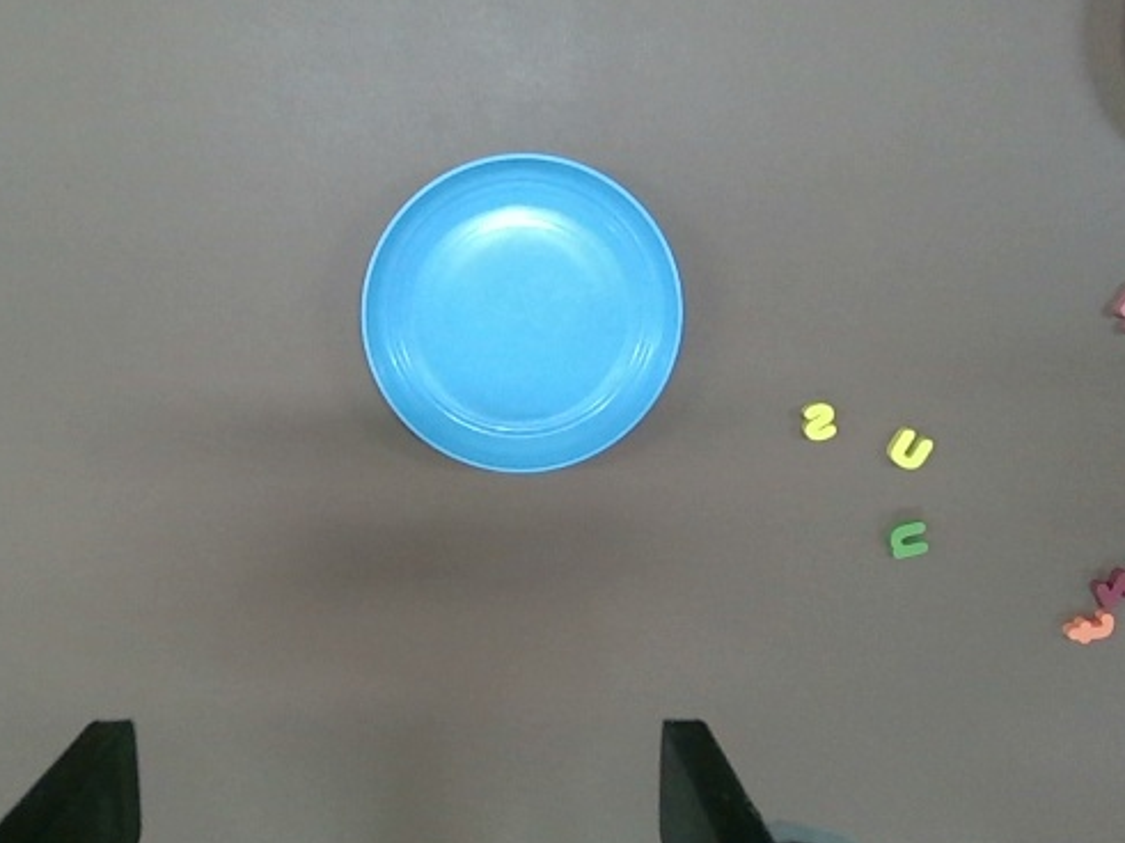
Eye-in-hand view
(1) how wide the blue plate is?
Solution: 7.7 inches
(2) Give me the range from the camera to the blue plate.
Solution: 22.2 inches
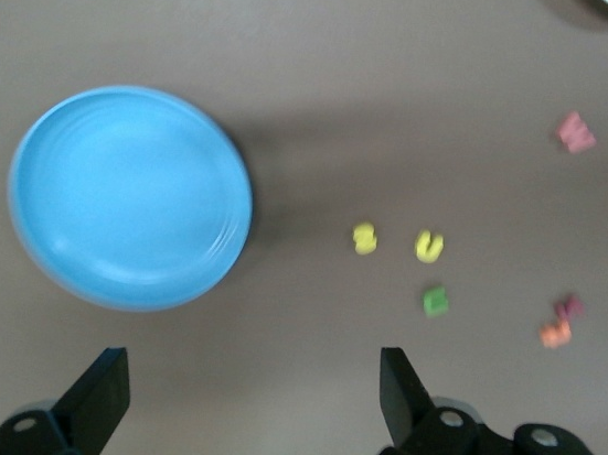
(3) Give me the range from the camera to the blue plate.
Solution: 14.7 inches
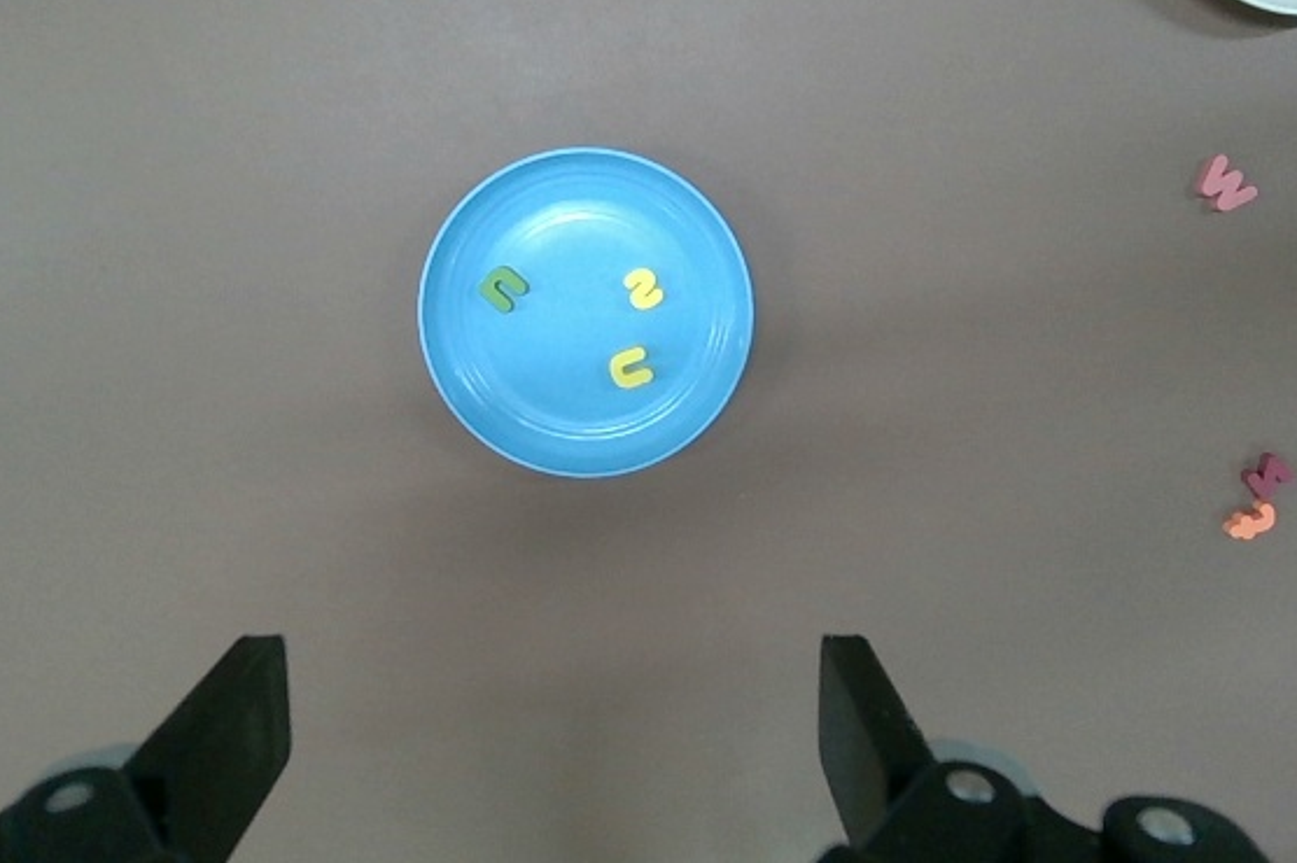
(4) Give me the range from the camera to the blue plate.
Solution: 21.6 inches
